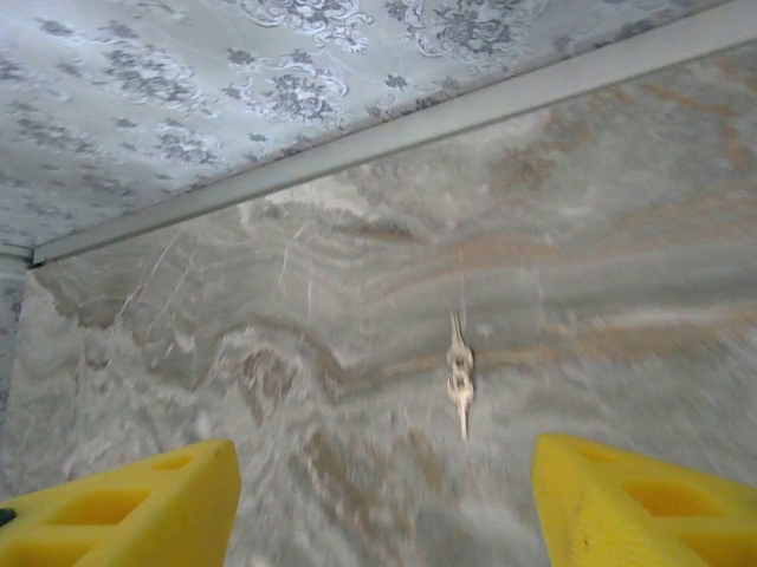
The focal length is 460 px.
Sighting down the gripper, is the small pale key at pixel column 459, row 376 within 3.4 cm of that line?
no
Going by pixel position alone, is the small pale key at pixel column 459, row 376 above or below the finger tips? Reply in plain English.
In the picture, the small pale key at pixel column 459, row 376 is above the finger tips.
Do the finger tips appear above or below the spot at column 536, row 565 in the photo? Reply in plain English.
In the photo, the finger tips are above the spot at column 536, row 565.
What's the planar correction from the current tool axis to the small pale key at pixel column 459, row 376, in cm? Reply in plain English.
To line the gripper up with the small pale key at pixel column 459, row 376 in its own frame, it should move 4.0 cm right and 7.0 cm down.
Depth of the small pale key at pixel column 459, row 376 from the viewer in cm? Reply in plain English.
In camera coordinates, the small pale key at pixel column 459, row 376 has a depth of 23.4 cm.
